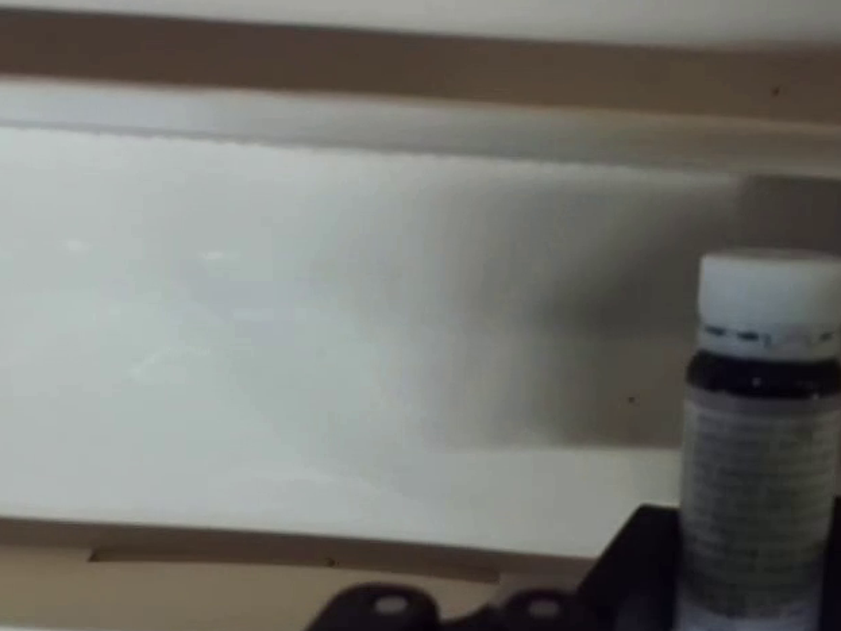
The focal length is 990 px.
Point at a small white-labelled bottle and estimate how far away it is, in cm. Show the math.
Location: (764, 496)
Endpoints: (680, 495), (831, 511)
Apparent size = sqrt((831 - 680)^2 + (511 - 495)^2) = 152 px
Physical size ≈ 2.3 cm
Depth = focal length * physical size / apparent size = 990 * 2.3 / 152 = 15.0 cm
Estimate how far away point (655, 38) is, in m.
0.16
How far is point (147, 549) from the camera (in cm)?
19.4
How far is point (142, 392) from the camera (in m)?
0.18
